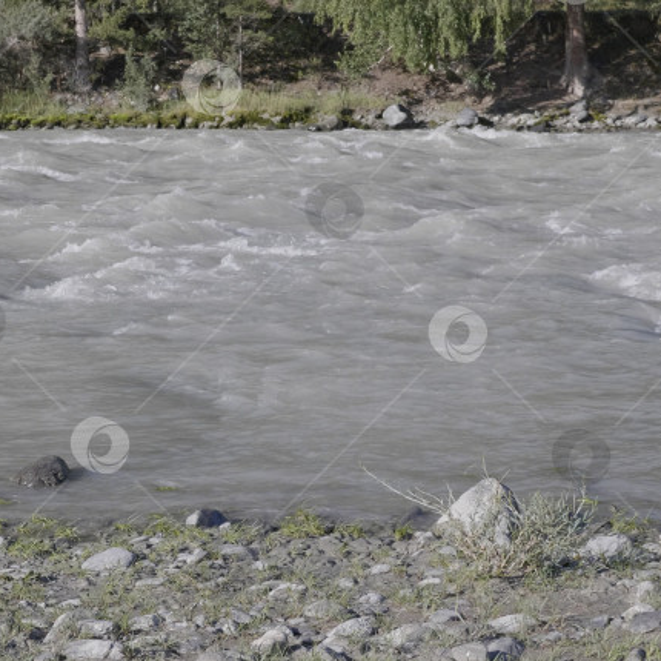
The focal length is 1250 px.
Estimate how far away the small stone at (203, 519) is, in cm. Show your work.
Edge pixels: (185, 519), (227, 519)
Real span ≈ 24.9 cm
Span in pixels = 227 − 185 = 42 px
Depth = focal length × real span ÷ span in pixels = 1250 × 24.9 ÷ 42 = 741.1 cm
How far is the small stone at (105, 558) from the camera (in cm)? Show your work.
Edge pixels: (81, 565), (136, 557)
Real span ≈ 28.7 cm
Span in pixels = √((136 − 81)² + (565 − 557)²) = 56 px
Depth = focal length × real span ÷ span in pixels = 1250 × 28.7 ÷ 56 = 640.6 cm
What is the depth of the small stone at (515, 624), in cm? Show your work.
Edge pixels: (489, 626), (536, 621)
Real span ≈ 20.5 cm
Span in pixels = √((536 − 489)² + (626 − 621)²) = 47 px
Depth = focal length × real span ÷ span in pixels = 1250 × 20.5 ÷ 47 = 545.2 cm
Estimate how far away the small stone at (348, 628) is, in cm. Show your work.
Edge pixels: (327, 633), (375, 631)
Real span ≈ 20.3 cm
Span in pixels = √((375 − 327)² + (633 − 631)²) = 48 px
Depth = focal length × real span ÷ span in pixels = 1250 × 20.3 ÷ 48 = 528.6 cm
